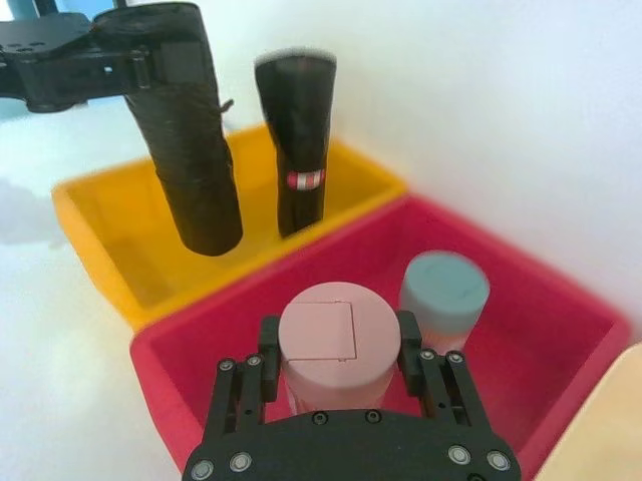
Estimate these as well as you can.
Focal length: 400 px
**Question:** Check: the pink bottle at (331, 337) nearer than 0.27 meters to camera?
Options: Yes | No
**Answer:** Yes

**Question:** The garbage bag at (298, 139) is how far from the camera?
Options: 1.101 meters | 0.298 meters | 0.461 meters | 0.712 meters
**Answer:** 0.298 meters

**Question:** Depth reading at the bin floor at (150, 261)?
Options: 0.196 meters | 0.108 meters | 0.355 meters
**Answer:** 0.355 meters

